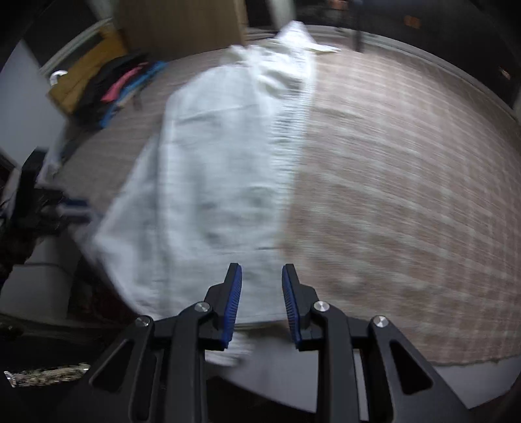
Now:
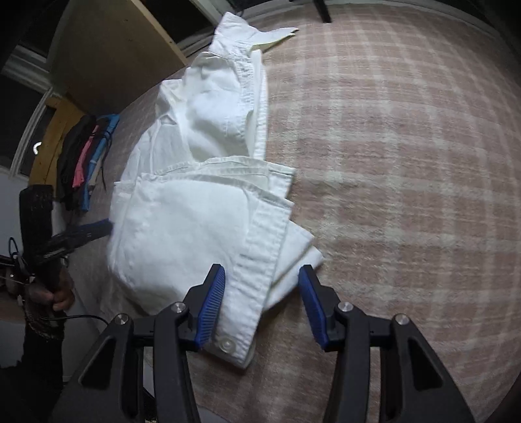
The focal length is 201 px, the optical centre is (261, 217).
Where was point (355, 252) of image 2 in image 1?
[366, 171]
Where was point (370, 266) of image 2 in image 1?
[376, 181]
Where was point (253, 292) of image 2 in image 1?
moved
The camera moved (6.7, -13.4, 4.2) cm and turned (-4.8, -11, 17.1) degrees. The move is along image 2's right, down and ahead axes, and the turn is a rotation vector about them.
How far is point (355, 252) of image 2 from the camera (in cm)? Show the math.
Same point in image 1: (366, 171)
Lens distortion: too large to triangulate
Depth ~ 13.3 cm
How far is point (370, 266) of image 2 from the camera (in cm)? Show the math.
Same point in image 1: (376, 181)
Lens distortion: too large to triangulate
Depth ~ 12.5 cm
